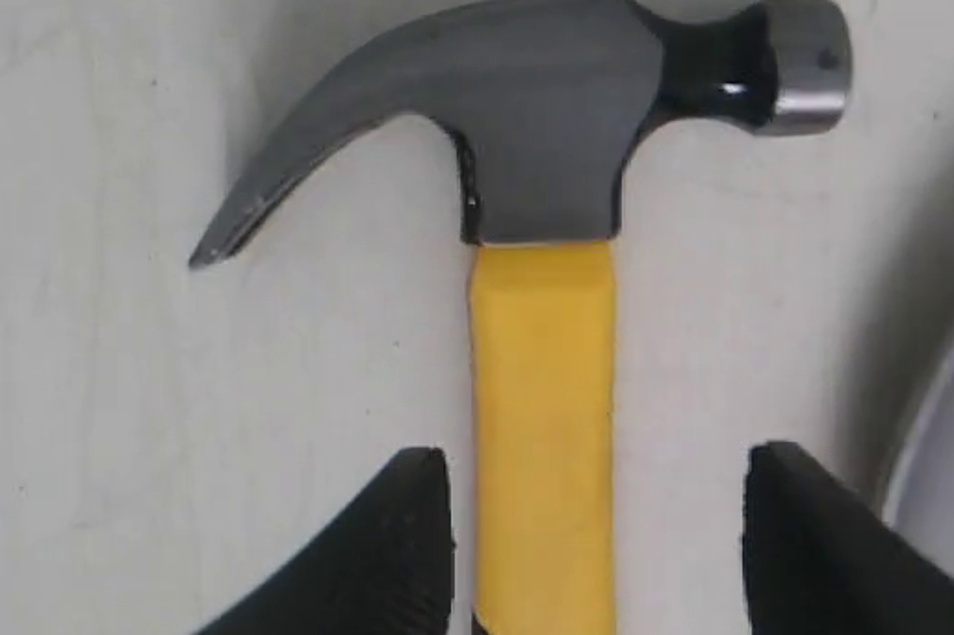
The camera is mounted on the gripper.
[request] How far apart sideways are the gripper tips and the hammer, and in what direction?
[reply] left by 0.8 cm
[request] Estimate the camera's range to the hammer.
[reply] 13.8 cm
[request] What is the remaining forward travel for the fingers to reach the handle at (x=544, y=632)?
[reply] 2.4 cm
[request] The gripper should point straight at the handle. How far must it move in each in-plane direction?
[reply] left by 0.9 cm, then down by 4.1 cm
